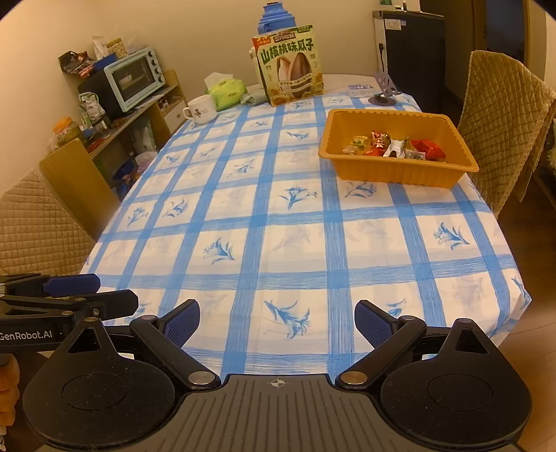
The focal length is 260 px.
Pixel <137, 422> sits 37 millimetres from the camera.
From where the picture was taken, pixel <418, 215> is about 365 millimetres away.
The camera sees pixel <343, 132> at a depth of 530 millimetres.
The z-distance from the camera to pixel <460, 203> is 360 millimetres.
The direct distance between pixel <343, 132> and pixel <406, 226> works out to 283 millimetres.
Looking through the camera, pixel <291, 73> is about 684 millimetres away.
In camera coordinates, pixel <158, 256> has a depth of 421 millimetres.
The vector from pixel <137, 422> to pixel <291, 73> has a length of 854 millimetres.
